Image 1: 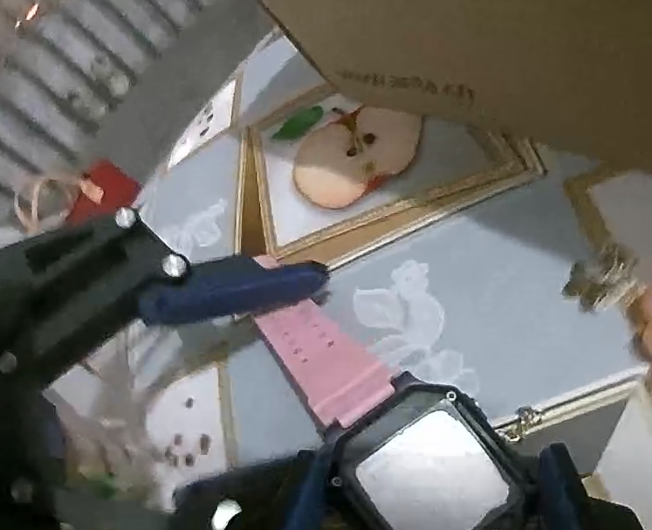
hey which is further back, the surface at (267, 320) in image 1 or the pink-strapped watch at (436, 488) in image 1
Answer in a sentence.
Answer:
From the camera's viewpoint, the farther of the surface at (267, 320) in image 1 and the pink-strapped watch at (436, 488) in image 1 is the surface at (267, 320) in image 1.
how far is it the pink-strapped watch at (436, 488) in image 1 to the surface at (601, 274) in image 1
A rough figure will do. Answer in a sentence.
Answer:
The estimated distance from the surface at (601, 274) in image 1 to the pink-strapped watch at (436, 488) in image 1 is 76mm.
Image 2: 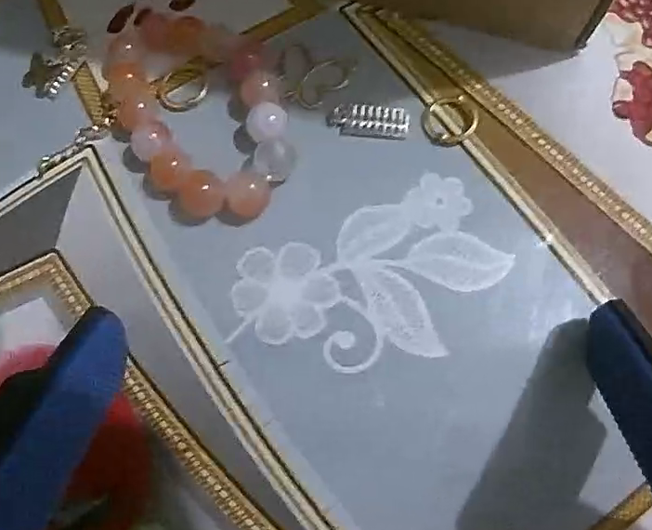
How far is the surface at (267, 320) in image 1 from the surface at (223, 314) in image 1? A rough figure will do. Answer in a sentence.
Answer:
The direct distance between the surface at (267, 320) in image 1 and the surface at (223, 314) in image 1 works out to 15mm.
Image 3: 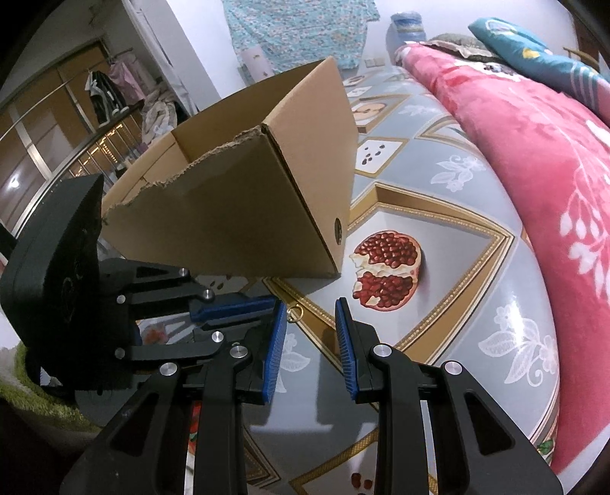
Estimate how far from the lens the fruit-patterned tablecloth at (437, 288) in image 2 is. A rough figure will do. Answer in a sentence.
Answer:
Judging by eye, the fruit-patterned tablecloth at (437, 288) in image 2 is 120mm from the camera.
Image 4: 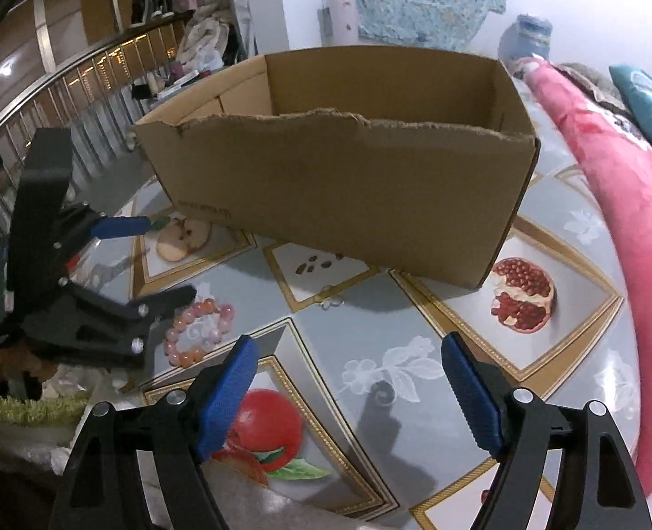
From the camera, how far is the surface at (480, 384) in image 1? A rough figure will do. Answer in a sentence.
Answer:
Seen from the camera, the surface at (480, 384) in image 1 lies at a depth of 143mm.
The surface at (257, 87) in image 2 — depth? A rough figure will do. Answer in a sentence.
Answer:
The surface at (257, 87) in image 2 appears at a camera distance of 128mm.
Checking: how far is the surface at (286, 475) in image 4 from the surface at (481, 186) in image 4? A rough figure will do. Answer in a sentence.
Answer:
From the surface at (286, 475) in image 4 to the surface at (481, 186) in image 4 it is 179mm.
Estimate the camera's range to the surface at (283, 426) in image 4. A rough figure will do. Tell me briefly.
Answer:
The surface at (283, 426) in image 4 sits 140mm from the camera.
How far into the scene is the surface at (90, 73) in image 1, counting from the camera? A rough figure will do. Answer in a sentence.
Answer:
From where the picture was taken, the surface at (90, 73) in image 1 is about 2143mm away.
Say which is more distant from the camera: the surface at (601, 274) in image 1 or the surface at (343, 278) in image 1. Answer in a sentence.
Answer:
Checking the surface at (601, 274) in image 1 against the surface at (343, 278) in image 1, the farther from the camera turns out to be the surface at (343, 278) in image 1.
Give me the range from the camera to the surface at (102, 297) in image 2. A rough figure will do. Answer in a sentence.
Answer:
In camera coordinates, the surface at (102, 297) in image 2 has a depth of 121mm.
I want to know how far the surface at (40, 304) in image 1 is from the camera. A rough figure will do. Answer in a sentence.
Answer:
Looking through the camera, the surface at (40, 304) in image 1 is about 153mm away.
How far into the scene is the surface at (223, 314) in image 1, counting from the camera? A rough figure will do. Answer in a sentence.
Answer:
The surface at (223, 314) in image 1 is at a depth of 169mm.
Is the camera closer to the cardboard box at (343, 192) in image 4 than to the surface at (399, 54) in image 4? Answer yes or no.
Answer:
yes
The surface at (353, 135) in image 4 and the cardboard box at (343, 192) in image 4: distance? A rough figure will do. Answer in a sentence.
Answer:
The Euclidean distance from the surface at (353, 135) in image 4 to the cardboard box at (343, 192) in image 4 measures 39mm.
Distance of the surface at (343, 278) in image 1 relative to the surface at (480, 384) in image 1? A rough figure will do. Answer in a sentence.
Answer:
The surface at (480, 384) in image 1 and the surface at (343, 278) in image 1 are 68mm apart.
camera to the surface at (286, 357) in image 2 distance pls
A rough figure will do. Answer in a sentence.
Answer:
The range from the camera to the surface at (286, 357) in image 2 is 117mm.
